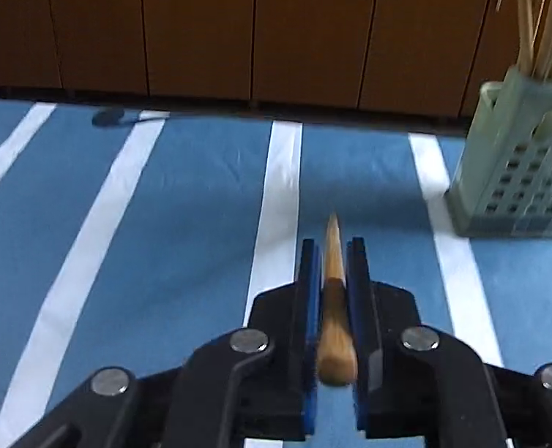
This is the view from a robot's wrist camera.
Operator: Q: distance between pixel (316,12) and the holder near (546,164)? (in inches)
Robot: Looks like 46.6 inches.
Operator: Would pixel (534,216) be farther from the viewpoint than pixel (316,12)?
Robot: No.
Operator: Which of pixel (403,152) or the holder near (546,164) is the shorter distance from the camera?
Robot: Pretty sure it's the holder near (546,164).
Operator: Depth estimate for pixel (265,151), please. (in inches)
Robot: Looks like 15.3 inches.
